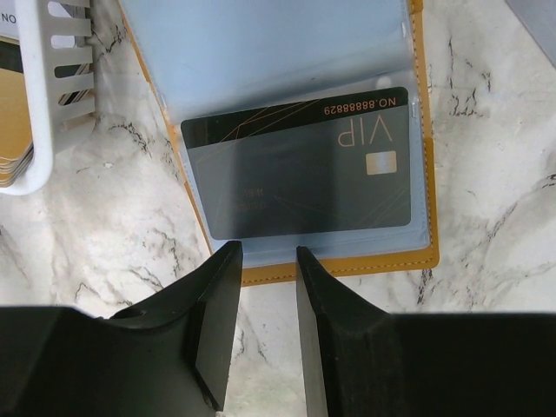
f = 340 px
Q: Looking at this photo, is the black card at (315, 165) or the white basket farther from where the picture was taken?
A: black card
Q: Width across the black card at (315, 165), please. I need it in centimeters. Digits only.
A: 5.2
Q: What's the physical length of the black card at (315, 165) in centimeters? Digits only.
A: 8.4
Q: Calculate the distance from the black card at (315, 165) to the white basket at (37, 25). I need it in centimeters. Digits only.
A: 9.6
